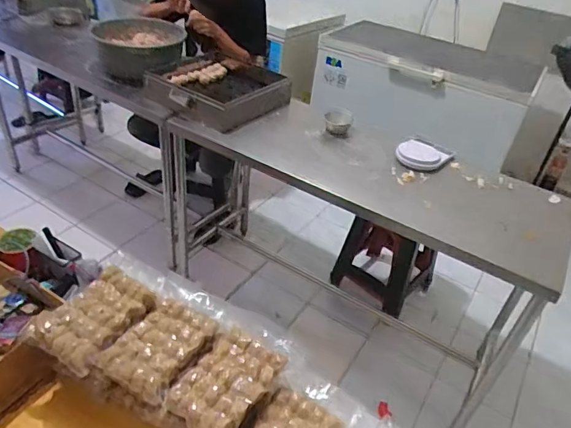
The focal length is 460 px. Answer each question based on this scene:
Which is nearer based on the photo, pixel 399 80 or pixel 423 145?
pixel 423 145

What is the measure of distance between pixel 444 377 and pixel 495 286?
1.916ft

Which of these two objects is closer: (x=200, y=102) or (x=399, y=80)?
(x=200, y=102)

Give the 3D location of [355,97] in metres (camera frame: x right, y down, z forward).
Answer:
(0.388, -0.645, 2.537)

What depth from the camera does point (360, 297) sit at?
2.05 metres

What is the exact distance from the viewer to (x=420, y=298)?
7.033 feet

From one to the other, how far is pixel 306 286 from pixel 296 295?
0.211 ft

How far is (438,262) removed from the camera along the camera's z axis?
84.27 inches

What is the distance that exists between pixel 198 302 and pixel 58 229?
1.60 meters

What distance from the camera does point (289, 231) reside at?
250.1 centimetres

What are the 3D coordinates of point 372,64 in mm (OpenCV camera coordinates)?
(461, -789, 2427)

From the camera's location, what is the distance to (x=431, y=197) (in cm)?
139.9

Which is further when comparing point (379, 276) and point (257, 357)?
point (379, 276)

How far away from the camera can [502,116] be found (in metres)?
2.14

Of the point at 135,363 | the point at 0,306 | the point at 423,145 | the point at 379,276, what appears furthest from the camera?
the point at 379,276

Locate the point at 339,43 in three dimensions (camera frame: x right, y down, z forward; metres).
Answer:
(0.288, -0.913, 2.467)

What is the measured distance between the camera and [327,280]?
7.006 feet

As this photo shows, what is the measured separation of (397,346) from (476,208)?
2.588 feet

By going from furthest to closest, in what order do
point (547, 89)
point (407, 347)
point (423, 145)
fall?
1. point (547, 89)
2. point (407, 347)
3. point (423, 145)

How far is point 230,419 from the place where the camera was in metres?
0.70

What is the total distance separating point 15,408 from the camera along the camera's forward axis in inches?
32.58

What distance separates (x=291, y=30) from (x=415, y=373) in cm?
180.6

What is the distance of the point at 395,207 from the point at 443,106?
1.12 metres
